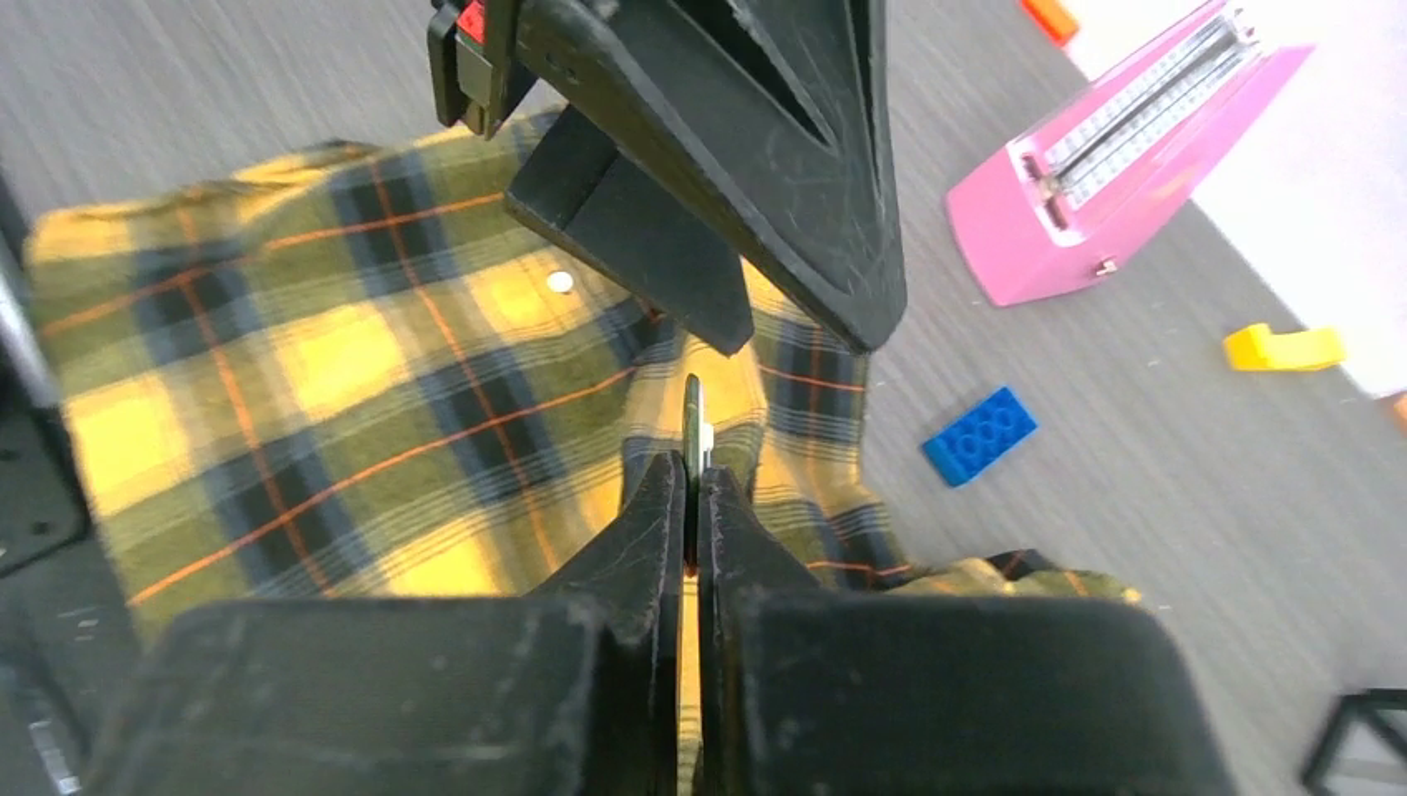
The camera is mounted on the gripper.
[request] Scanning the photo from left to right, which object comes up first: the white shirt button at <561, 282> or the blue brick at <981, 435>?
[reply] The white shirt button.
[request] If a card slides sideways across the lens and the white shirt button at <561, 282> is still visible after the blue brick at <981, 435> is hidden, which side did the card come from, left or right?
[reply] Right.
